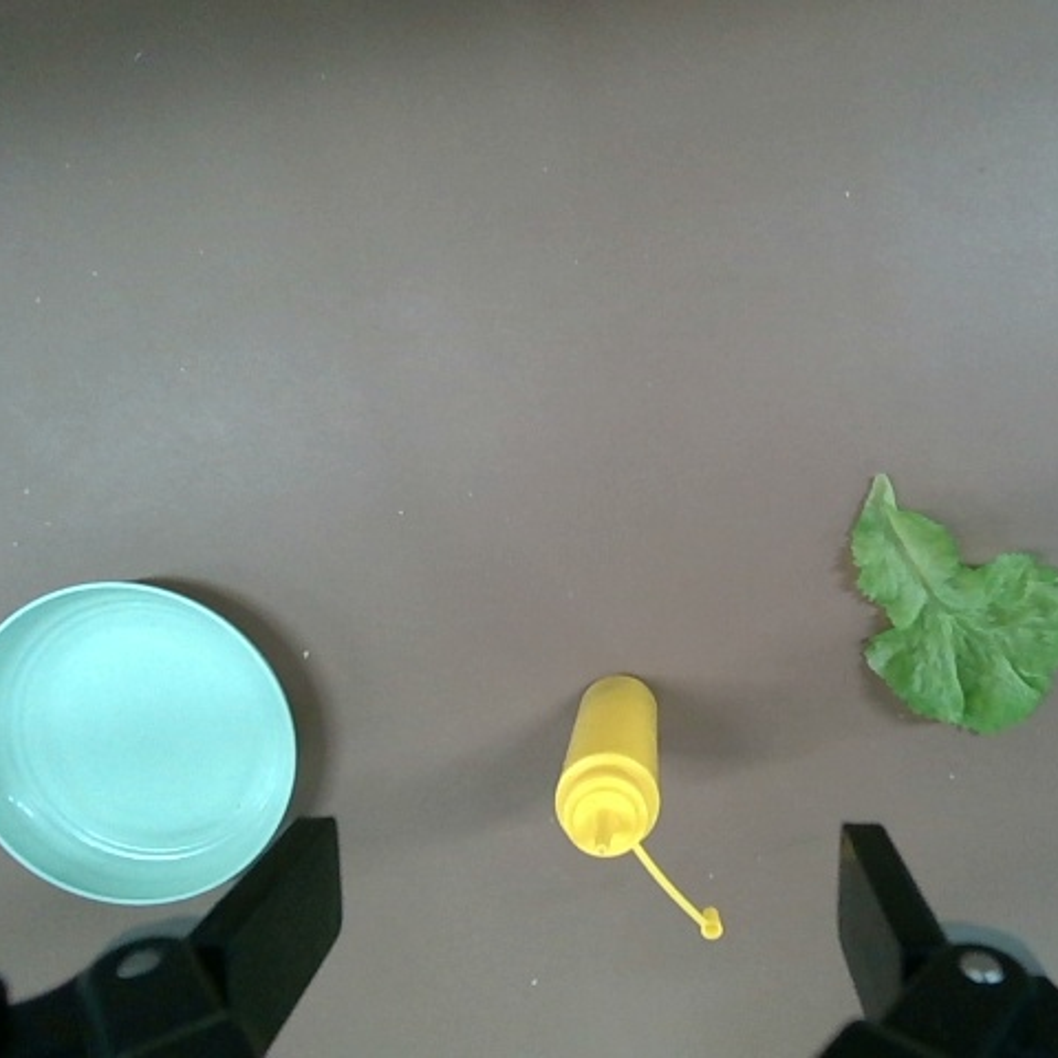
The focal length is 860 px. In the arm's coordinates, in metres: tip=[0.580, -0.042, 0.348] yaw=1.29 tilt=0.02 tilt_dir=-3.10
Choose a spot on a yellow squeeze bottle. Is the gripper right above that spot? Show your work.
Yellow squeeze bottle: at (607, 794)
Going straight down, the gripper lands at: (633, 575)
Error right in the picture ≈ -0.011 m
Error up in the picture ≈ -0.075 m
Picture right, in the arm's axes = (cos(yaw), sin(yaw)) = (cos(1.29), sin(1.29)) = (0.277, 0.961)
Picture up, in the arm's axes = (-sin(yaw), cos(yaw)) = (-0.961, 0.277)
Move = error right * picture right + error up * picture up = -0.011 * (0.277, 0.961) + (-0.075) * (-0.961, 0.277) = (0.069, -0.031) m
Target = tip + move = (0.580, -0.042) + (0.069, -0.031) = (0.649, -0.073) m
Length of the move = sqrt(0.069^2 + (-0.031)^2) = 0.076 m
Lined up (within 0.02 m)? 0.076 >= 0.02, so no
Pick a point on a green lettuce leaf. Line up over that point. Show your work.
Green lettuce leaf: at (973, 649)
Going straight down, the gripper lands at: (633, 575)
Error right in the picture ≈ 0.203 m
Error up in the picture ≈ -0.047 m
Picture right, in the arm's axes = (cos(yaw), sin(yaw)) = (cos(1.29), sin(1.29)) = (0.277, 0.961)
Picture up, in the arm's axes = (-sin(yaw), cos(yaw)) = (-0.961, 0.277)
Move = error right * picture right + error up * picture up = 0.203 * (0.277, 0.961) + (-0.047) * (-0.961, 0.277) = (0.101, 0.182) m
Target = tip + move = (0.580, -0.042) + (0.101, 0.182) = (0.681, 0.140) m
Length of the move = sqrt(0.101^2 + 0.182^2) = 0.208 m
Lined up to begin with (within 0.02 m)? 0.208 >= 0.02, so no
